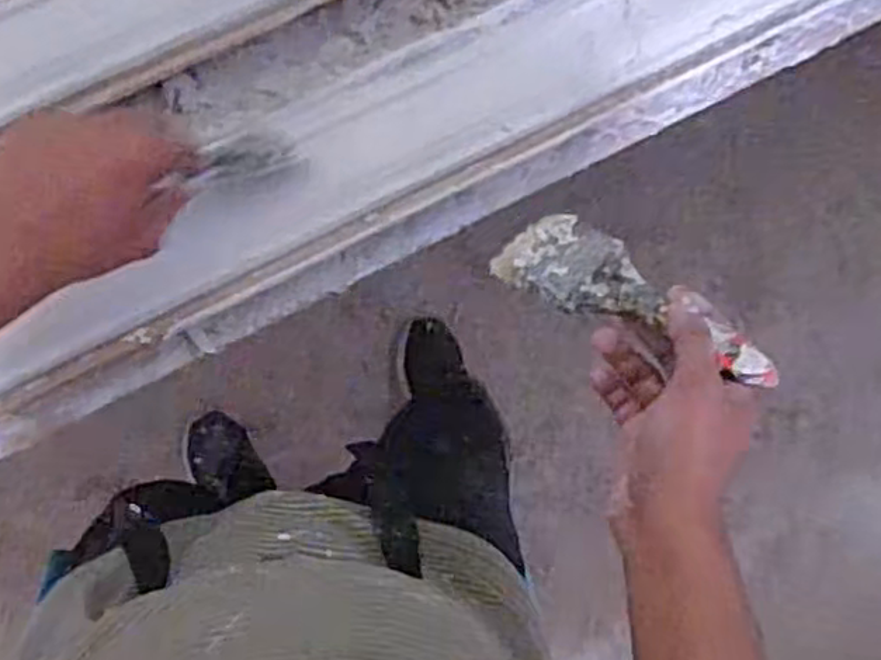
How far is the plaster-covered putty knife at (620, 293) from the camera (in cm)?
54.9
